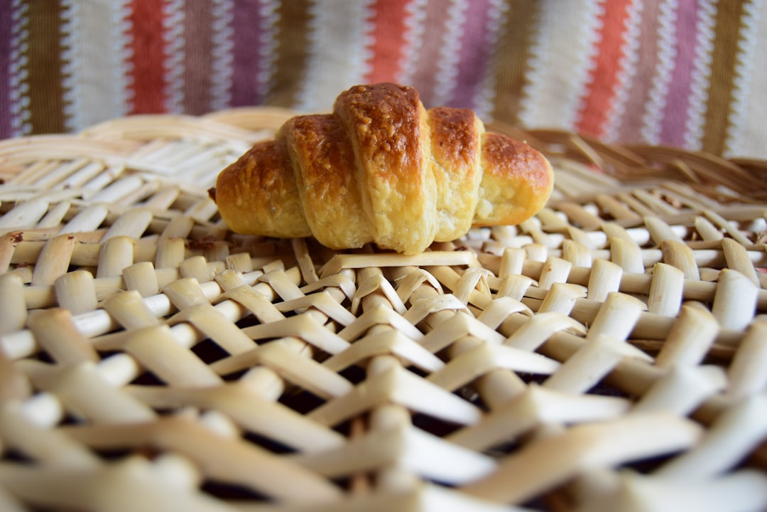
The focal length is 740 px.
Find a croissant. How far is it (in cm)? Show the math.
Location: (381, 176)
Edge pixels: (211, 190), (549, 169)
Size in the image = √((549 - 211)² + (190 - 169)²) = 339 px
Physical size ≈ 9.3 cm
Depth = focal length × physical size / size in the image = 740 × 9.3 / 339 = 20.3 cm
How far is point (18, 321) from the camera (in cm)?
16.2
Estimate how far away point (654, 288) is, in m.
0.190
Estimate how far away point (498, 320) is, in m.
0.177
